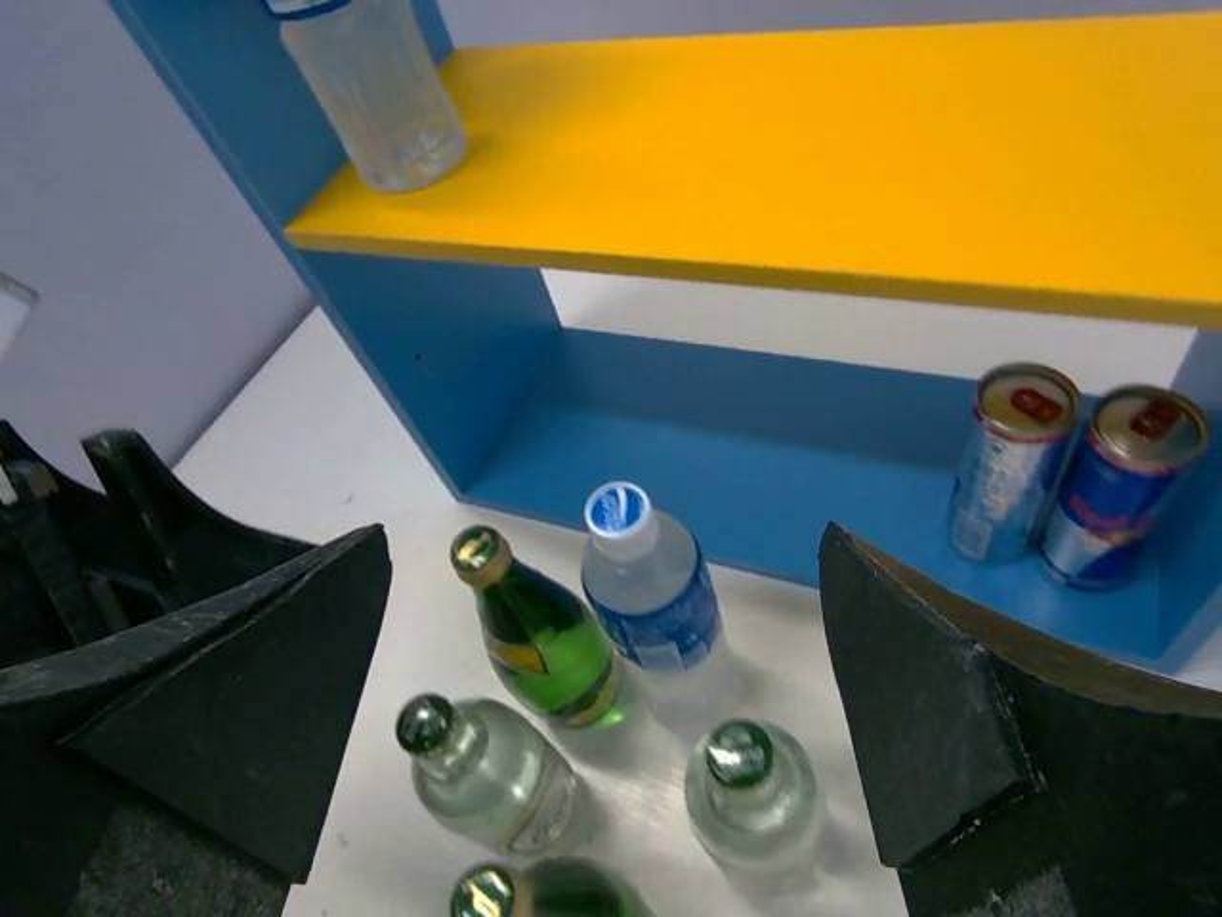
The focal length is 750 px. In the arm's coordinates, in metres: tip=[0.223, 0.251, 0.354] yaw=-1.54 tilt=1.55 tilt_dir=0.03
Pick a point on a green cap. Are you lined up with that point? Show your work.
Green cap: at (736, 753)
Spot straight below the gripper: (736, 797)
Offset right in the image ≈ 0.002 m
Offset up in the image ≈ 0.014 m
Image right, in the arm's axes = (cos(yaw), sin(yaw)) = (cos(-1.54), sin(-1.54)) = (0.031, -1.000)
Image up, in the arm's axes = (-sin(yaw), cos(yaw)) = (1.000, 0.031)
Move = offset right × image right + offset up × image up = 0.002 × (0.031, -1.000) + 0.014 × (1.000, 0.031) = (0.014, -0.002) m
New position = tip + move = (0.223, 0.251) + (0.014, -0.002) = (0.237, 0.249) m
Length of the move = √(0.014² + (-0.002)²) = 0.014 m
Lined up (within 0.02 m)? 0.014 < 0.02, so yes
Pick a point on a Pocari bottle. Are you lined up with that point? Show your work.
Pocari bottle: at (646, 583)
Spot straight below the gripper: (736, 797)
Offset right in the image ≈ -0.032 m
Offset up in the image ≈ 0.092 m
Image right, in the arm's axes = (cos(yaw), sin(yaw)) = (cos(-1.54), sin(-1.54)) = (0.031, -1.000)
Image up, in the arm's axes = (-sin(yaw), cos(yaw)) = (1.000, 0.031)
Move = offset right × image right + offset up × image up = -0.032 × (0.031, -1.000) + 0.092 × (1.000, 0.031) = (0.091, 0.035) m
New position = tip + move = (0.223, 0.251) + (0.091, 0.035) = (0.314, 0.286) m
Length of the move = √(0.091² + 0.035²) = 0.097 m
Lined up (within 0.02 m)? 0.097 ≥ 0.02, so no
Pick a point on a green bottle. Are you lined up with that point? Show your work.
Green bottle: at (548, 650)
Spot straight below the gripper: (736, 797)
Offset right in the image ≈ -0.101 m
Offset up in the image ≈ 0.092 m
Image right, in the arm's axes = (cos(yaw), sin(yaw)) = (cos(-1.54), sin(-1.54)) = (0.031, -1.000)
Image up, in the arm's axes = (-sin(yaw), cos(yaw)) = (1.000, 0.031)
Move = offset right × image right + offset up × image up = -0.101 × (0.031, -1.000) + 0.092 × (1.000, 0.031) = (0.089, 0.104) m
New position = tip + move = (0.223, 0.251) + (0.089, 0.104) = (0.312, 0.355) m
Length of the move = √(0.089² + 0.104²) = 0.137 m
Lined up (within 0.02 m)? 0.137 ≥ 0.02, so no
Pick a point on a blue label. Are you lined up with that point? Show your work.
Blue label: at (673, 639)
Spot straight below the gripper: (736, 797)
Offset right in the image ≈ -0.029 m
Offset up in the image ≈ 0.081 m
Image right, in the arm's axes = (cos(yaw), sin(yaw)) = (cos(-1.54), sin(-1.54)) = (0.031, -1.000)
Image up, in the arm's axes = (-sin(yaw), cos(yaw)) = (1.000, 0.031)
Move = offset right × image right + offset up × image up = -0.029 × (0.031, -1.000) + 0.081 × (1.000, 0.031) = (0.080, 0.032) m
New position = tip + move = (0.223, 0.251) + (0.080, 0.032) = (0.303, 0.283) m
Length of the move = √(0.080² + 0.032²) = 0.086 m
Lined up (within 0.02 m)? 0.086 ≥ 0.02, so no
